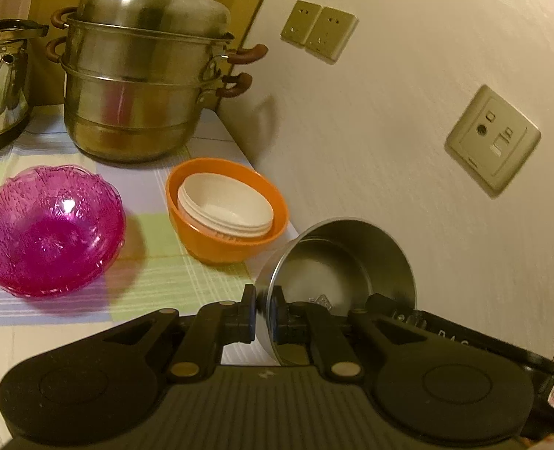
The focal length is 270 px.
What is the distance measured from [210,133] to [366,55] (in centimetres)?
37.3

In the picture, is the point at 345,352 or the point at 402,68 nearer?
the point at 345,352

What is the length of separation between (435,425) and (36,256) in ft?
1.126

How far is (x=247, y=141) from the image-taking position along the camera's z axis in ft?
1.876

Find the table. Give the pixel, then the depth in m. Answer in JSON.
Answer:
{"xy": [70, 322], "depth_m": 0.197}

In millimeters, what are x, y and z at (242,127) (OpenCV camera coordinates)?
(-78, -219, 587)

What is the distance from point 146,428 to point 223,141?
0.582m

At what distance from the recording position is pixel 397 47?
0.283 meters

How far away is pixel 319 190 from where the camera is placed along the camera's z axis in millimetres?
421

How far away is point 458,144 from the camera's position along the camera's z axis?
9.55 inches

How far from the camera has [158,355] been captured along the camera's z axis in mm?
69

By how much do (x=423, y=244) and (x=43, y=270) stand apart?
1.398 ft

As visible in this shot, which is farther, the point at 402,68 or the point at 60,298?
the point at 402,68

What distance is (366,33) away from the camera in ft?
1.038

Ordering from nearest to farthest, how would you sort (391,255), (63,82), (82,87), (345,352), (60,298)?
(345,352) < (391,255) < (60,298) < (82,87) < (63,82)

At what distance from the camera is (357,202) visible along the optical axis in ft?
1.201

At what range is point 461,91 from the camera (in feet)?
0.754

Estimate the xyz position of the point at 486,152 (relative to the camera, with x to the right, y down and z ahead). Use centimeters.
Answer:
(22.0, -7.4, 21.7)
